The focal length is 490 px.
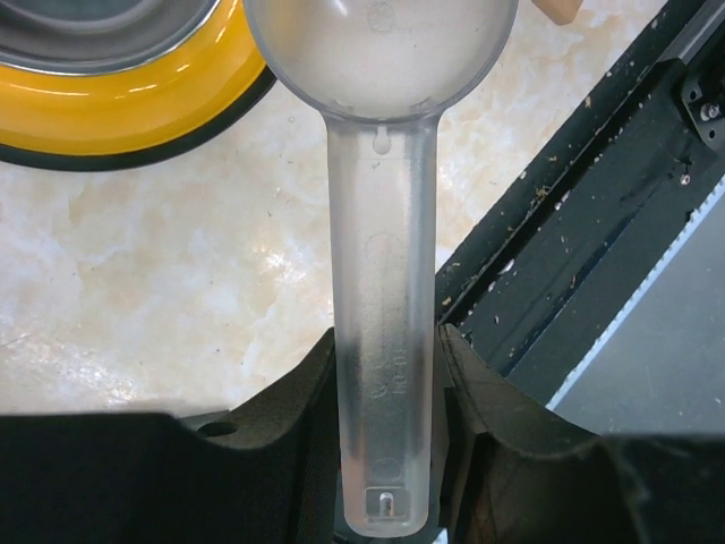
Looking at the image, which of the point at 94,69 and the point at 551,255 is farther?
the point at 551,255

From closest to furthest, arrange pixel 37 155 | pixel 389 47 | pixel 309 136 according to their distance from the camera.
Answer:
pixel 389 47, pixel 37 155, pixel 309 136

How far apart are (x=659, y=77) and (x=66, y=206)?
40.0 centimetres

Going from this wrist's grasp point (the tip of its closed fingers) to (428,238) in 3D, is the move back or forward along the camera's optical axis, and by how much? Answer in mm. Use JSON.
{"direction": "back", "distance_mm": 33}

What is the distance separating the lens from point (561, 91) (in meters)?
0.325

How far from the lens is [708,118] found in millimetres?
365

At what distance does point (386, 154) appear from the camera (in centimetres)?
10.7

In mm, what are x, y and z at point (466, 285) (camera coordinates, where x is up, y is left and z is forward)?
(-9, -73, 340)

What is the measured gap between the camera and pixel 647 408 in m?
0.431

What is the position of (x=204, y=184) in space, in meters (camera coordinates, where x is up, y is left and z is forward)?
(0.046, 0.082, 0.261)

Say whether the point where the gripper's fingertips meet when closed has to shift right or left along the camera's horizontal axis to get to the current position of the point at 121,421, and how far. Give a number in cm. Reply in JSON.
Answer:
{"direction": "left", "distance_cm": 2.6}

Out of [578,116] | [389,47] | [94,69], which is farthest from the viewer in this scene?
[578,116]

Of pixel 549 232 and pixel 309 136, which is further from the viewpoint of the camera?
pixel 549 232

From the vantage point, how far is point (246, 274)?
11.05 inches

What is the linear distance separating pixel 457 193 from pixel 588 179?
0.112 meters

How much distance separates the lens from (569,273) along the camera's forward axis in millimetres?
364

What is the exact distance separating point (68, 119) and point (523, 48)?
0.848 ft

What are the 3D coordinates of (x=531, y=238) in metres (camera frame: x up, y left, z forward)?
(0.024, -0.122, 0.344)

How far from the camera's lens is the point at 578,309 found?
371 millimetres

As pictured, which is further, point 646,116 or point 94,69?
point 646,116

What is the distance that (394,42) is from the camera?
9.2 centimetres

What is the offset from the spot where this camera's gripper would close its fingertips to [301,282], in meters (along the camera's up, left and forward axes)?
(0.013, 0.045, 0.145)

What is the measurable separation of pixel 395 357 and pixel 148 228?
0.187 meters

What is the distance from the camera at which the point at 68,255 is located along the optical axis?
24.7cm

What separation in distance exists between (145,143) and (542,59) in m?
0.247

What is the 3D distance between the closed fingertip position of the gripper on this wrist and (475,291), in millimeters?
205

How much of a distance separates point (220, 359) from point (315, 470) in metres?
0.229
